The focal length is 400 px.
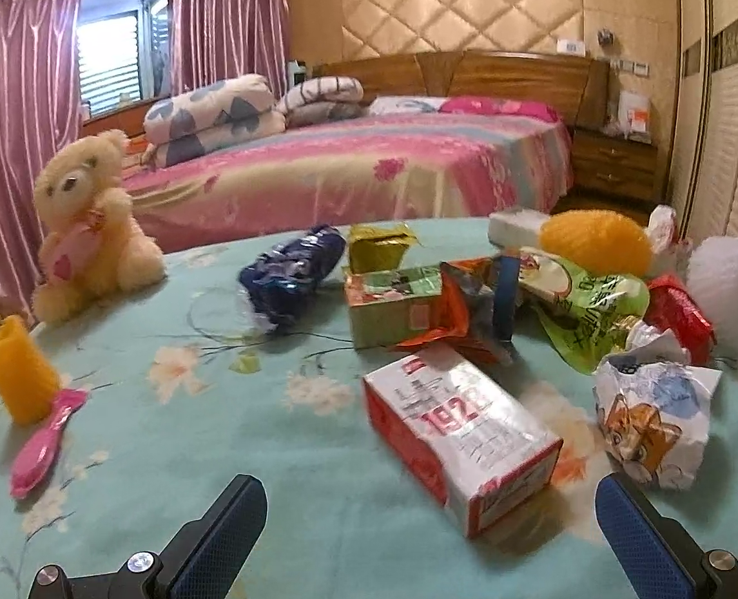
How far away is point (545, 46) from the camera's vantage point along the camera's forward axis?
191.0cm

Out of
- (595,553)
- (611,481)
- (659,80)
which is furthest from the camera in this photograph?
(659,80)

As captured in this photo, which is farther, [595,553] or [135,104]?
[135,104]

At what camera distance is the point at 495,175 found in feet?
2.954

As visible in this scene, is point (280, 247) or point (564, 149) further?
point (564, 149)

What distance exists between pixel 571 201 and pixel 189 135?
174.2 cm

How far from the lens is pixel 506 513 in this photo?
0.147 m

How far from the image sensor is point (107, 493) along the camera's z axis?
182mm

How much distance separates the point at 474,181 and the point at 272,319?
0.630 metres

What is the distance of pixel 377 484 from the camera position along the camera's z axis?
171 millimetres

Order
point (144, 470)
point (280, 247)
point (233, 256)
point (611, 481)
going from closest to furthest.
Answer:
point (611, 481) < point (144, 470) < point (280, 247) < point (233, 256)

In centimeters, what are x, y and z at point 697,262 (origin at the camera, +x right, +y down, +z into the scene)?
(23.4, -3.8, 22.8)

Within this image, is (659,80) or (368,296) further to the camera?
(659,80)

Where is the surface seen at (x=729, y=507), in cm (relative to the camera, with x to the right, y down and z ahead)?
(16.9, 9.2, 11.8)

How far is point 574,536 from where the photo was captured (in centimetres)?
13.1

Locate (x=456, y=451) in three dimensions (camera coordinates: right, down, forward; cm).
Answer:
(3.2, 5.8, 14.6)

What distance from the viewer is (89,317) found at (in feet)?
1.268

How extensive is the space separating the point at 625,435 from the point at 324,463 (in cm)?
14.2

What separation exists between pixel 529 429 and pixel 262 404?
5.87 inches

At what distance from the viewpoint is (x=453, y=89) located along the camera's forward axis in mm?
2279

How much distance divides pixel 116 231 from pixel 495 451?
1.413 ft

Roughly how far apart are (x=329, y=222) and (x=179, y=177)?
663 mm

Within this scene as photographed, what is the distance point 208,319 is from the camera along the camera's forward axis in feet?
1.077
